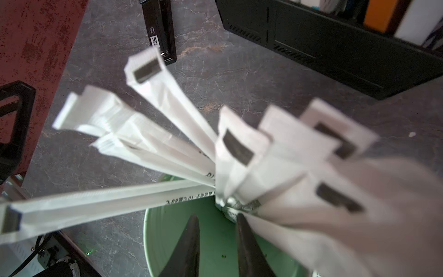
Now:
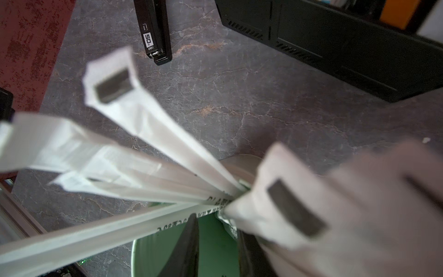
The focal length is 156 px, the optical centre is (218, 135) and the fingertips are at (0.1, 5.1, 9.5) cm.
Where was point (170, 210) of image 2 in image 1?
[178, 185]
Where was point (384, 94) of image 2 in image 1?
[372, 91]
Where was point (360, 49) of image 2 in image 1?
[348, 50]
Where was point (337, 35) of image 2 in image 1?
[328, 38]
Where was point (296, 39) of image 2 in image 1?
[291, 42]
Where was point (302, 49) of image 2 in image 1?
[297, 51]
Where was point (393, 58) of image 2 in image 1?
[377, 58]
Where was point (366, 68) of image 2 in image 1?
[355, 67]
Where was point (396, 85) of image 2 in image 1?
[382, 84]
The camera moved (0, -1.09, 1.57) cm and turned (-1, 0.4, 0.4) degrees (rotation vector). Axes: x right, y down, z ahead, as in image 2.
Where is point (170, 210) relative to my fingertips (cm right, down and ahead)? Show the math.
Same point in image 1: (178, 185)
Lens distortion: small
With the camera's turn undone = (178, 185) rotated by (1, -0.4, -0.4) degrees = (177, 182)
Disparity in y = 182 − 210 = -28 px
Pixels from centre = 182 − 135 = 47 px
Depth = (focal length × move down − pixels from centre × move ahead) / disparity = (156 × (-1.09) − 47 × 1.57) / (-28) = (-170.04 − 73.79) / (-28) = -243.83 / (-28) = 8.7 cm
Right of the camera ≈ -2.7 cm
Down from the camera ≈ 3.9 cm
Offset = (right, down, depth) − fingertips = (-2.7, 3.9, 8.7) − (0.1, 5.1, 9.5) = (-2.8, -1.2, -0.8) cm
Would closing now pinch that exact spot? maybe
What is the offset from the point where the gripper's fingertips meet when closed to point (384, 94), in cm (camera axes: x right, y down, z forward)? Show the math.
Same point in image 1: (372, 91)
Lens distortion: small
With the camera's turn undone = (372, 91) rotated by (1, -0.4, -0.4) degrees = (370, 87)
Disparity in x = 370 − 384 = -14 px
Pixels from centre = 370 − 218 = 152 px
Depth = (focal length × move right − pixels from centre × move ahead) / disparity = (156 × 0 − 152 × 1.57) / (-14) = (0 − 238.64) / (-14) = -238.64 / (-14) = 17.0 cm
Right of the camera ≈ 18.2 cm
Down from the camera ≈ -4.3 cm
Offset = (right, down, depth) − fingertips = (18.2, -4.3, 17.0) − (0.1, 5.1, 9.5) = (18.1, -9.4, 7.5) cm
Would closing now pinch that exact spot? no
